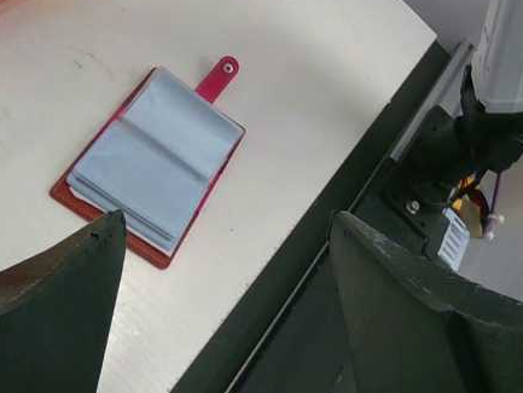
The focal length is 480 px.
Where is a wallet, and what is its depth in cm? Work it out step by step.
Pixel: (154, 165)
Edge pixels: (117, 111), (218, 177)
Size in pixels = sqrt((218 - 117)^2 + (177 - 111)^2) = 121 px
Real size ≈ 10.1 cm
Depth = focal length * real size / size in pixels = 480 * 10.1 / 121 = 40.1 cm
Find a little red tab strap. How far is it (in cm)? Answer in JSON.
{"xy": [216, 81], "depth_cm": 45.2}
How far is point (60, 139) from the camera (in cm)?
36.5
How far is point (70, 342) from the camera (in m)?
0.100
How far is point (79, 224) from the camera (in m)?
0.343
